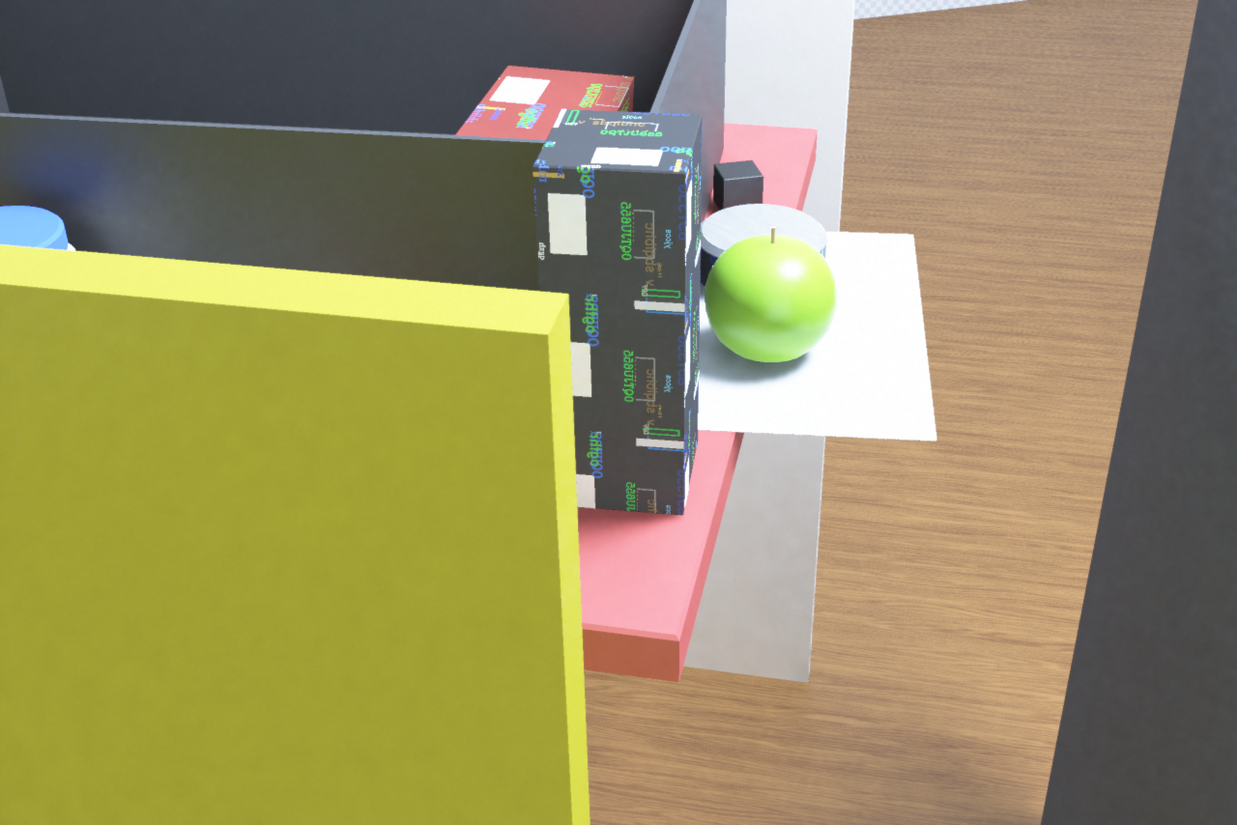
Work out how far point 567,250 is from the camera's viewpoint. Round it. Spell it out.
Seventy-one centimetres

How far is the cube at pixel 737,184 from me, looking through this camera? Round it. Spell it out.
One hundred seven centimetres

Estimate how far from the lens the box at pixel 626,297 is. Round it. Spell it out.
Seventy-two centimetres

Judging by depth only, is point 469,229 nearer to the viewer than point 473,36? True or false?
True

